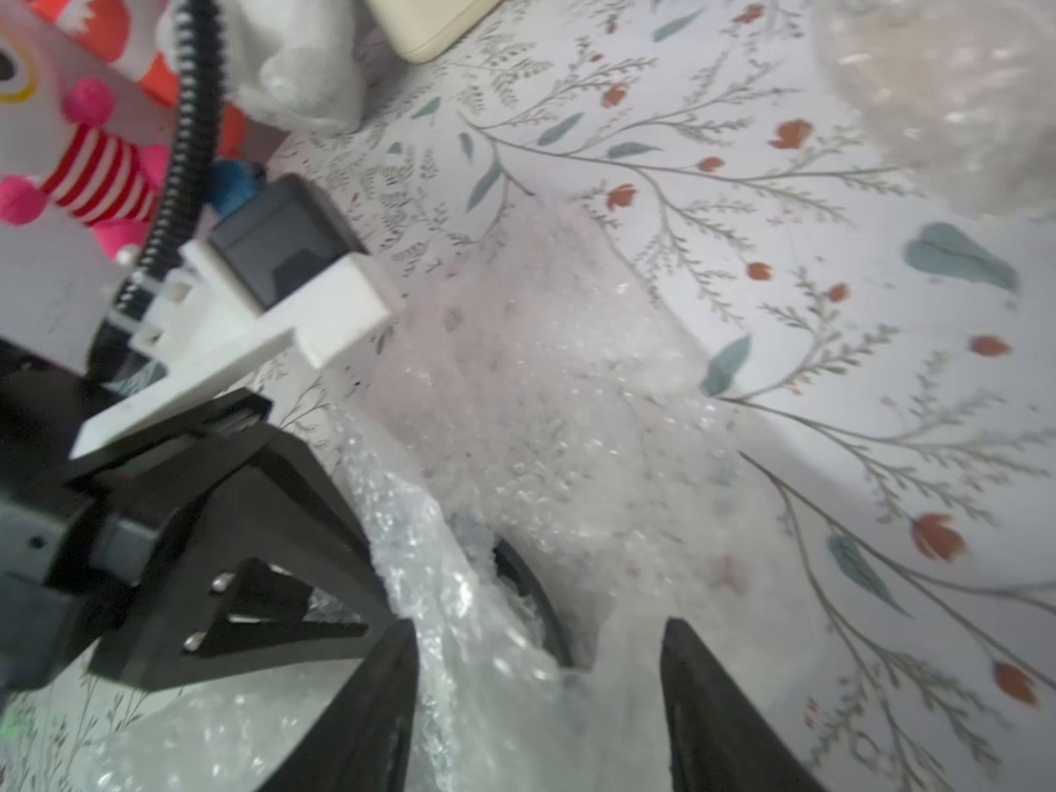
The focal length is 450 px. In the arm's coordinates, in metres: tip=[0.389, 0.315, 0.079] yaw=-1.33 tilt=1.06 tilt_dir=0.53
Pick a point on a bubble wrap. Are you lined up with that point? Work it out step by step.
Bubble wrap: pixel (1029, 96)
Spot straight below the gripper: (628, 656)
Gap right in the image ~ 0.135 m
Gap up in the image ~ 0.122 m
Image right, in the arm's axes = (cos(yaw), sin(yaw)) = (cos(-1.33), sin(-1.33)) = (0.238, -0.971)
Image up, in the arm's axes = (-sin(yaw), cos(yaw)) = (0.971, 0.238)
Move = gap right * image right + gap up * image up = 0.135 * (0.238, -0.971) + 0.122 * (0.971, 0.238) = (0.151, -0.102) m
Goal = tip + move = (0.389, 0.315) + (0.151, -0.102) = (0.540, 0.213) m
Distance to move = sqrt(0.151**2 + (-0.102)**2) = 0.182 m
Lined up (within 0.02 m)? 0.182 >= 0.02, so no
